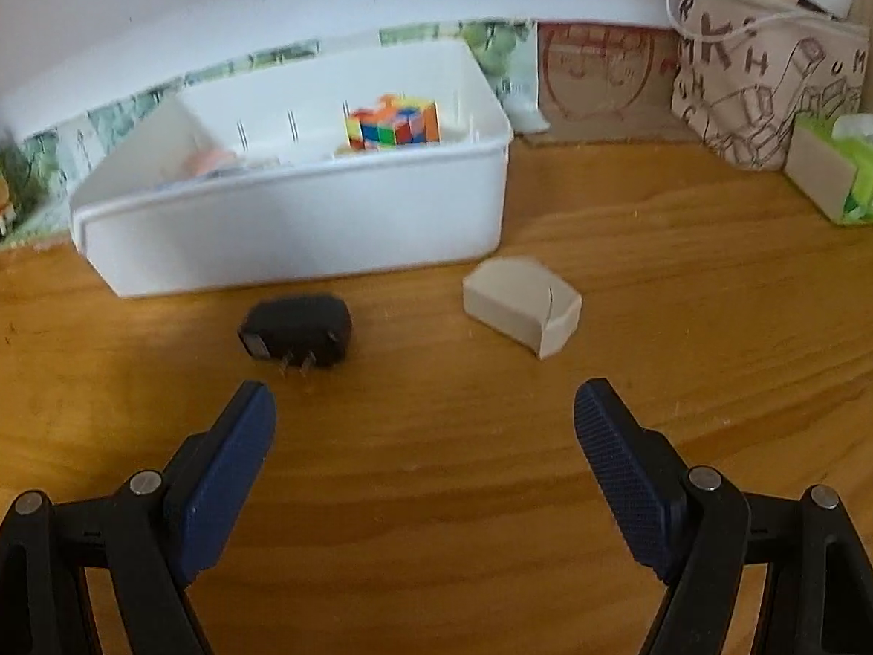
Prompt: If this photo were printed mirror-reversed across a two-page spread, which page would the black plug adapter be on, right or left?
[A] left
[B] right
Response: B

Prompt: Does the colourful puzzle cube at (394, 123) fail to be nearer the lens than the black plug adapter?
[A] no
[B] yes
Response: B

Prompt: Of left or right, which half of the picture lacks the black plug adapter?
[A] left
[B] right
Response: B

Prompt: If the beige block at (521, 307) and the colourful puzzle cube at (394, 123) swapped places, would the beige block at (521, 307) end up closer to the camera than it is now?
[A] no
[B] yes
Response: A

Prompt: If the image were mistakenly rotated a full 360 degrees, which side of centre would the patterned bag at (762, 88) land on, right or left?
[A] right
[B] left
Response: A

